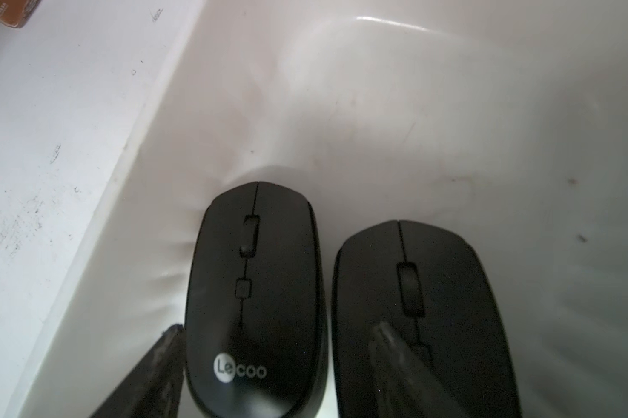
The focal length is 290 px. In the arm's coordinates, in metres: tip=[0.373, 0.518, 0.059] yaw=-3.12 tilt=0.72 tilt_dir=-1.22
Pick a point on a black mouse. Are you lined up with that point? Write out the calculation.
Black mouse: pixel (255, 279)
Going straight down, the gripper lands at: (288, 330)
Gap right in the picture ≈ -0.014 m
Gap up in the picture ≈ 0.016 m
Picture right, in the arm's axes = (cos(yaw), sin(yaw)) = (cos(-3.12), sin(-3.12)) = (-1.000, -0.022)
Picture up, in the arm's axes = (-sin(yaw), cos(yaw)) = (0.022, -1.000)
Move = gap right × picture right + gap up × picture up = -0.014 × (-1.000, -0.022) + 0.016 × (0.022, -1.000) = (0.014, -0.016) m
Target = tip + move = (0.373, 0.518) + (0.014, -0.016) = (0.387, 0.502) m
Length of the move = √(0.014² + (-0.016)²) = 0.021 m
Lined up (within 0.02 m)? 0.021 ≥ 0.02, so no
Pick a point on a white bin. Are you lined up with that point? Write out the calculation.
White bin: pixel (402, 78)
Going straight down, the gripper lands at: (288, 330)
Gap right in the picture ≈ 0.050 m
Gap up in the picture ≈ 0.100 m
Picture right, in the arm's axes = (cos(yaw), sin(yaw)) = (cos(-3.12), sin(-3.12)) = (-1.000, -0.022)
Picture up, in the arm's axes = (-sin(yaw), cos(yaw)) = (0.022, -1.000)
Move = gap right × picture right + gap up × picture up = 0.050 × (-1.000, -0.022) + 0.100 × (0.022, -1.000) = (-0.048, -0.101) m
Target = tip + move = (0.373, 0.518) + (-0.048, -0.101) = (0.325, 0.417) m
Length of the move = √((-0.048)² + (-0.101)²) = 0.112 m
Lined up (within 0.02 m)? 0.112 ≥ 0.02, so no
